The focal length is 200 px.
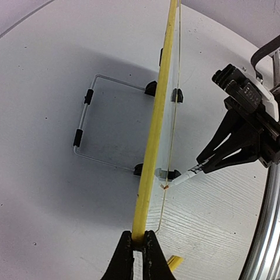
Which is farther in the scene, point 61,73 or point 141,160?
point 61,73

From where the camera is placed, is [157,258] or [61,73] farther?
[61,73]

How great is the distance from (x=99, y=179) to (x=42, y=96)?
0.609 ft

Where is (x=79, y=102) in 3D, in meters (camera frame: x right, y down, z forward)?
(-0.107, -0.067, 0.338)

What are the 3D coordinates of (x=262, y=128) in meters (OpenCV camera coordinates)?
(0.136, -0.012, 0.193)

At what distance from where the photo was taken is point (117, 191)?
0.955ft

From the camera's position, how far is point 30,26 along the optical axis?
0.399m

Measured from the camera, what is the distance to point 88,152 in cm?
30.6

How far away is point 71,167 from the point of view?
29.1 centimetres

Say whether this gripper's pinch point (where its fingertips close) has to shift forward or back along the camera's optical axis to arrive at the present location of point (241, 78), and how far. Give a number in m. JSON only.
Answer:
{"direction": "forward", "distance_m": 0.057}

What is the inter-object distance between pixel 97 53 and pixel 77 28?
109 millimetres

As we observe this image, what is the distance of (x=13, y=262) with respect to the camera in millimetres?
215

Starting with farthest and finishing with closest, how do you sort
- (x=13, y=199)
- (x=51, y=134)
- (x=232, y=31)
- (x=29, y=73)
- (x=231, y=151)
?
(x=232, y=31), (x=29, y=73), (x=51, y=134), (x=13, y=199), (x=231, y=151)

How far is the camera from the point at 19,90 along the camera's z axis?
0.324 m

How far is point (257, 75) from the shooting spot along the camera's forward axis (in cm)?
46.9

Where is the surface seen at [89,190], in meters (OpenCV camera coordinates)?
(-0.075, 0.075, 0.284)

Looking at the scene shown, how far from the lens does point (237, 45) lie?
20.53 inches

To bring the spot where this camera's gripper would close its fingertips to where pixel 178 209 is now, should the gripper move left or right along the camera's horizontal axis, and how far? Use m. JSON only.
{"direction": "right", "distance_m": 0.060}

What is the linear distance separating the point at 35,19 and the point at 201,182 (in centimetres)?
56.0

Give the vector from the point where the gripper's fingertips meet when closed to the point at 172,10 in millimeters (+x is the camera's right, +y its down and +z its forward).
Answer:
(26, -155, 42)

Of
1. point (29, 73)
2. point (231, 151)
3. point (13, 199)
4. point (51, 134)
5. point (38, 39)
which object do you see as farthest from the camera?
point (38, 39)

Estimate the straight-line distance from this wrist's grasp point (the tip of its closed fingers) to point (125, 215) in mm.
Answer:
196

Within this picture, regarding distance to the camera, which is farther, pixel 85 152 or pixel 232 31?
pixel 232 31

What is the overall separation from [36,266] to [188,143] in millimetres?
322

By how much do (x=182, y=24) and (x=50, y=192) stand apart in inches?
21.09

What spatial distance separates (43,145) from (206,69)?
389mm

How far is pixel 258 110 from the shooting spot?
20.4 centimetres
